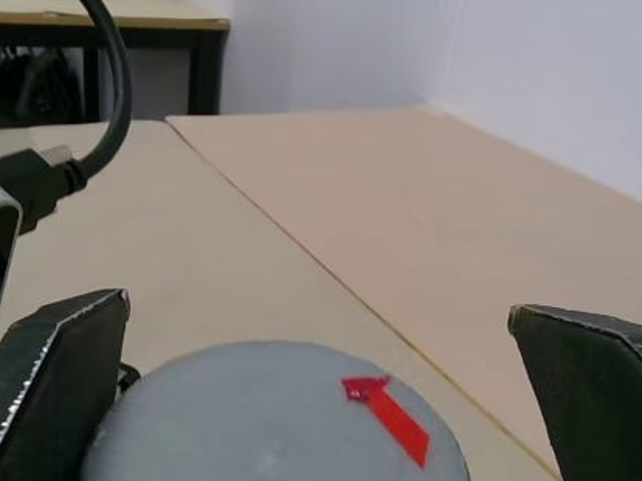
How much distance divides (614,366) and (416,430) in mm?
25

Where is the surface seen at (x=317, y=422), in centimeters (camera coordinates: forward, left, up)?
(7.4, 0.1, -2.2)

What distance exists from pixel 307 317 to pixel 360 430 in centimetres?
30.7

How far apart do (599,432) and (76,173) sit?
0.448ft

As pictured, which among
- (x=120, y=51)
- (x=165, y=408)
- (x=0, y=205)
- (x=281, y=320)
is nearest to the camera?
(x=165, y=408)

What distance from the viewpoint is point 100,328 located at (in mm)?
85

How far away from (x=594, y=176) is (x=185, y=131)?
1.498ft

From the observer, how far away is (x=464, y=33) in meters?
0.815

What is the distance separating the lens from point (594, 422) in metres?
0.080

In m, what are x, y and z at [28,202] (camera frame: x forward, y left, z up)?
(0.147, 0.072, 0.009)

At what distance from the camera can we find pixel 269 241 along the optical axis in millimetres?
465

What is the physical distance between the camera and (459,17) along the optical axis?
816 mm

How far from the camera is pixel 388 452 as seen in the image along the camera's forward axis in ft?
0.246

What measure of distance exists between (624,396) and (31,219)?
0.441 feet

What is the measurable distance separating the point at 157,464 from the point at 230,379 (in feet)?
0.048

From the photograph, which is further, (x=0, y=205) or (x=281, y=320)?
(x=281, y=320)

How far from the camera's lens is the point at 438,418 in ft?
0.271

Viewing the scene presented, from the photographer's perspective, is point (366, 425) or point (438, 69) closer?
point (366, 425)

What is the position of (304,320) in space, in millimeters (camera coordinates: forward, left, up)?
(378, 11, -50)

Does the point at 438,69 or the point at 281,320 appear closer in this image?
the point at 281,320

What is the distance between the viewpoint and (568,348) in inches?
3.40

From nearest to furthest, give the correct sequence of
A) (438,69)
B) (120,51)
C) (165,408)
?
(165,408)
(120,51)
(438,69)

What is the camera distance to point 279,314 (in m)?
0.380
